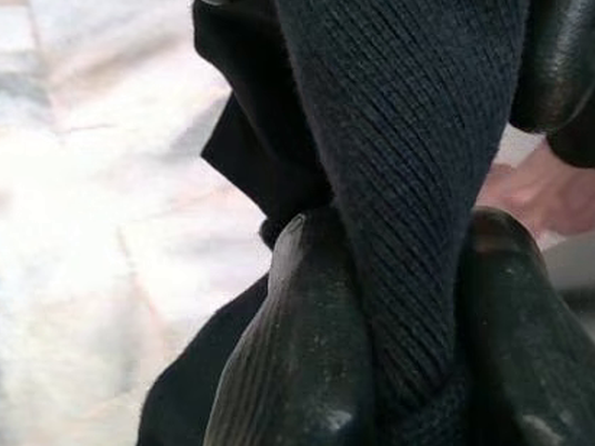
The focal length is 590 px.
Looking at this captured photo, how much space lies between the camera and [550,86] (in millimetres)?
74

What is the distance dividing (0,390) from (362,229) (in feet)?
2.808

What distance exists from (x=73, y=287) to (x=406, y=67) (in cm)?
87.3

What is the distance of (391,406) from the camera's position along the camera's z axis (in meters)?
0.060

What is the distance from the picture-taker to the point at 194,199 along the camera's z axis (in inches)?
36.76

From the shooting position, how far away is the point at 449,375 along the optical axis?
6.1 centimetres

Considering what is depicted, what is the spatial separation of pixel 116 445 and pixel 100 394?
0.069 meters

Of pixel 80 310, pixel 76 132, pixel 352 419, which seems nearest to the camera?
pixel 352 419

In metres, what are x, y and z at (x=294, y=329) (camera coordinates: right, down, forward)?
(0.000, 0.011, 0.060)

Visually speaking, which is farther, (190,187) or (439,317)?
(190,187)

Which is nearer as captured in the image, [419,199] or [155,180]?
[419,199]

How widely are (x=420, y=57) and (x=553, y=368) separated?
0.110 feet

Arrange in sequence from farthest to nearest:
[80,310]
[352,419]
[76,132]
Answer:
[76,132]
[80,310]
[352,419]

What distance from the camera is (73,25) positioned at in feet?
3.502

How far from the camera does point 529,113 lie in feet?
0.249

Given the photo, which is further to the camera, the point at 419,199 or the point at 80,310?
the point at 80,310

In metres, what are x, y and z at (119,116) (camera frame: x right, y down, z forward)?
(-0.295, -0.179, 0.991)

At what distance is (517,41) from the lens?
6.1 cm

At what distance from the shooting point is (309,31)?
60 millimetres

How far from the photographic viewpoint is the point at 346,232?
0.066 metres

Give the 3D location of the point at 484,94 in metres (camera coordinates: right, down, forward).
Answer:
(0.020, -0.014, 0.059)
